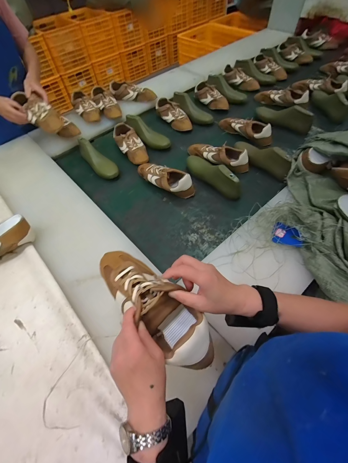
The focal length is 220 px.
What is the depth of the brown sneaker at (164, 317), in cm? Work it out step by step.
Opposite edges: (108, 252), (209, 366)
Physical size across the line of sight ≈ 26.6 cm
Apparent size = √((209 - 108)² + (366 - 252)²) = 152 px
Distance from the camera = focal length × physical size / apparent size = 220 × 26.6 / 152 = 38.5 cm
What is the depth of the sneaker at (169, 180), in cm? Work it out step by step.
Opposite edges: (138, 166), (195, 192)
Physical size across the line of sight ≈ 24.2 cm
Apparent size = √((195 - 138)² + (192 - 166)²) = 63 px
Distance from the camera = focal length × physical size / apparent size = 220 × 24.2 / 63 = 84.5 cm
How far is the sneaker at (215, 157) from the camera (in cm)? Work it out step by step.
Opposite edges: (188, 148), (249, 163)
Physical size across the line of sight ≈ 25.9 cm
Apparent size = √((249 - 188)² + (163 - 148)²) = 63 px
Distance from the camera = focal length × physical size / apparent size = 220 × 25.9 / 63 = 90.4 cm
